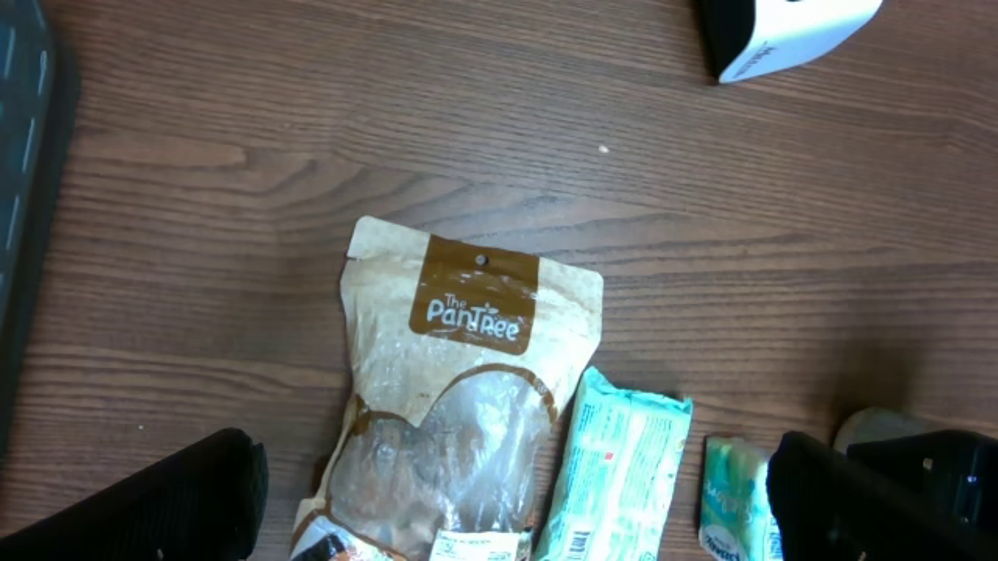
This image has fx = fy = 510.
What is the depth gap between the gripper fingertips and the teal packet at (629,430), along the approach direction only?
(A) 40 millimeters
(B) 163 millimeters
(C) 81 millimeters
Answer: (B) 163 millimeters
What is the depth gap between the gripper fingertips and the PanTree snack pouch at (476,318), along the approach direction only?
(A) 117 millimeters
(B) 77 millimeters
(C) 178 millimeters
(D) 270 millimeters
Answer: (C) 178 millimeters
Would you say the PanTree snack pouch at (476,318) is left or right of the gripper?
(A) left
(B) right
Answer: (A) left
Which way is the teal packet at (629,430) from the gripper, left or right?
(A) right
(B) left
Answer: (A) right
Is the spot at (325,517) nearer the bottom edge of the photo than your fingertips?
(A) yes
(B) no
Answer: (A) yes
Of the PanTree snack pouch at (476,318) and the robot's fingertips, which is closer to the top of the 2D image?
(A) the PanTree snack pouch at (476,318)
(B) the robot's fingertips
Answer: (A) the PanTree snack pouch at (476,318)
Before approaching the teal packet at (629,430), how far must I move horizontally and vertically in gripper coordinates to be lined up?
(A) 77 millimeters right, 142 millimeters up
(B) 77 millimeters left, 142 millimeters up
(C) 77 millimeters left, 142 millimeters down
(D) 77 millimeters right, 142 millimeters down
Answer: (D) 77 millimeters right, 142 millimeters down
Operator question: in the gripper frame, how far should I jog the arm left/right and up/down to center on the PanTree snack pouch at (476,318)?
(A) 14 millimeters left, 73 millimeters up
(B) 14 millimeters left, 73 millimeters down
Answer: (B) 14 millimeters left, 73 millimeters down
